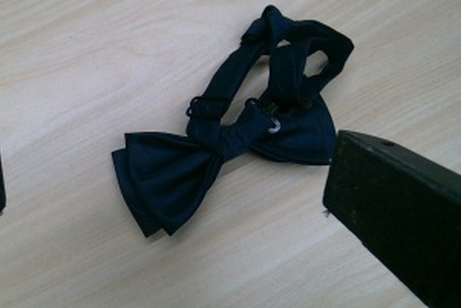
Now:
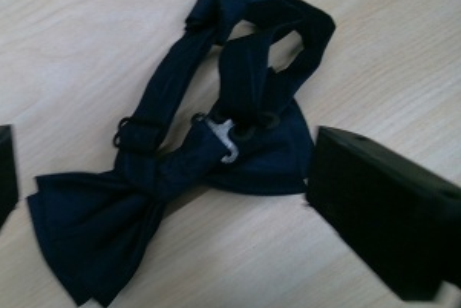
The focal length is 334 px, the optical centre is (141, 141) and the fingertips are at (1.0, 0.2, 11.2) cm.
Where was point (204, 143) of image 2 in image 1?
[255, 117]
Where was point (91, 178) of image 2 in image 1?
[168, 136]
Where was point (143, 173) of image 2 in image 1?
[210, 134]
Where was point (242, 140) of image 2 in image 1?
[284, 116]
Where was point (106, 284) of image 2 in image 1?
[172, 217]
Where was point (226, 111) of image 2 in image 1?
[272, 98]
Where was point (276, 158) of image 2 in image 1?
[307, 139]
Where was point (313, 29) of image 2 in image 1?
[336, 50]
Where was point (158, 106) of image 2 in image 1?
[223, 89]
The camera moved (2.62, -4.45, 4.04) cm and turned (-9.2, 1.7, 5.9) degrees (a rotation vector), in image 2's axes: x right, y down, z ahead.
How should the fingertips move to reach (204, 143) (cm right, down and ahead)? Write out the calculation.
In image 1: (255, 117)
Lens distortion: small
Corrected for the turn = (255, 117) rotated by (9.2, -1.7, -5.9) degrees = (241, 51)
Disparity in y = 51 − 143 = -92 px
Pixels from centre = 51 − 141 = -90 px
Depth = (focal length × move down − pixels from centre × move ahead) ÷ disparity = (334 × (-4.45) − (-90) × 4.04) ÷ (-92) = (-1486.3 − (-363.6)) ÷ (-92) = -1122.7 ÷ (-92) = 12.2 cm
Right of the camera = (x − centre x) × depth ÷ focal length = (204 − 141) × 12.2 ÷ 334 = 2.3 cm
Down from the camera = (y − centre y) × depth ÷ focal length = (143 − 141) × 12.2 ÷ 334 = 0.1 cm
Offset = (right, down, depth) − fingertips = (2.3, 0.1, 12.2) − (1.0, 0.2, 11.2) = (1.3, -0.1, 1.0) cm
Is that point where the fingertips would close? maybe
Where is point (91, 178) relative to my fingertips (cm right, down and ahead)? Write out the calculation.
In image 1: (168, 136)
Lens distortion: small
Corrected for the turn = (168, 136) rotated by (9.2, -1.7, -5.9) degrees = (155, 80)
Disparity in y = 80 − 178 = -98 px
Pixels from centre = 80 − 141 = -61 px
Depth = (focal length × move down − pixels from centre × move ahead) ÷ disparity = (334 × (-4.45) − (-61) × 4.04) ÷ (-98) = (-1486.3 − (-246.44)) ÷ (-98) = -1239.86 ÷ (-98) = 12.7 cm
Right of the camera = (x − centre x) × depth ÷ focal length = (91 − 141) × 12.7 ÷ 334 = -1.9 cm
Down from the camera = (y − centre y) × depth ÷ focal length = (178 − 141) × 12.7 ÷ 334 = 1.4 cm
Offset = (right, down, depth) − fingertips = (-1.9, 1.4, 12.7) − (1.0, 0.2, 11.2) = (-2.9, 1.2, 1.5) cm
Is that point where the fingertips would close? maybe
